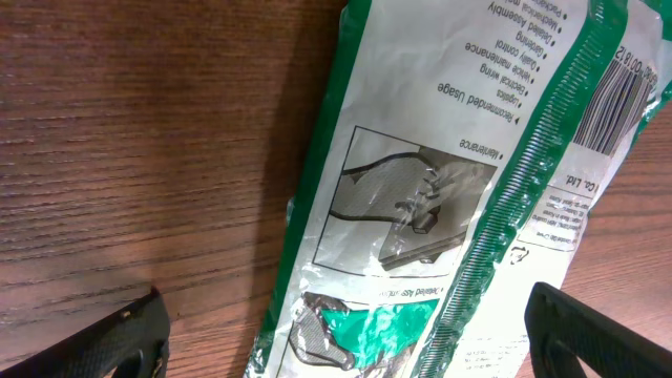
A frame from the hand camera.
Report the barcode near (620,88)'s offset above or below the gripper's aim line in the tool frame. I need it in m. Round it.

Up by 0.05 metres

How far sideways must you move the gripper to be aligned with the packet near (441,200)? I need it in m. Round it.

Right by 0.03 metres

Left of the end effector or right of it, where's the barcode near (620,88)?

Right

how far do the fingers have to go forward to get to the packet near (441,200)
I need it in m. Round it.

0.02 metres

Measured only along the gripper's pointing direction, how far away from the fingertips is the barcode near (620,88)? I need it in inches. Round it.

2 inches

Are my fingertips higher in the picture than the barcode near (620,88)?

No

